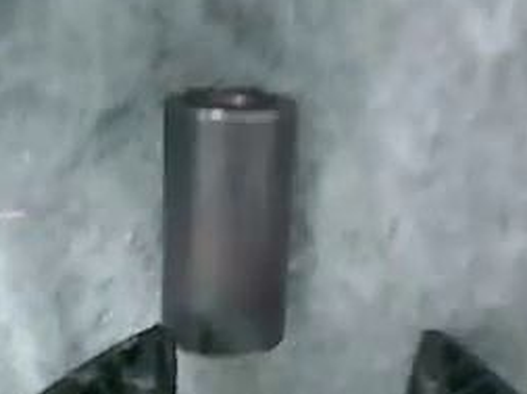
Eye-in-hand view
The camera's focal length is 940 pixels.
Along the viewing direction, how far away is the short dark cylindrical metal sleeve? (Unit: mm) Approx. 135 millimetres
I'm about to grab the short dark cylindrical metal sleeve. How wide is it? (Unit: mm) Approx. 19 millimetres
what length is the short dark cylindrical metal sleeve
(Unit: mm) Approx. 39 millimetres
